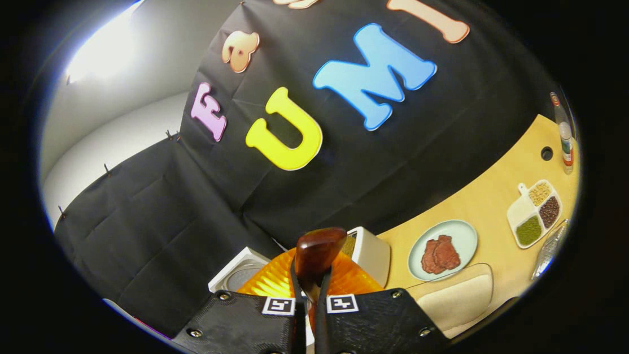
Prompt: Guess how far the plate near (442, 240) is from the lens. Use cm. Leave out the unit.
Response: 38

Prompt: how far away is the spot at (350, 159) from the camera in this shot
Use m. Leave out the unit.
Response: 0.65

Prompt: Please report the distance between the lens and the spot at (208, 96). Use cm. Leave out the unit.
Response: 75

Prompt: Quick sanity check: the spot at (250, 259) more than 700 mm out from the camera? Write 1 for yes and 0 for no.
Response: 0

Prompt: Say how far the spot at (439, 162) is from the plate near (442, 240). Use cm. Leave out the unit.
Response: 31

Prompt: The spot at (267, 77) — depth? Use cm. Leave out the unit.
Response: 61

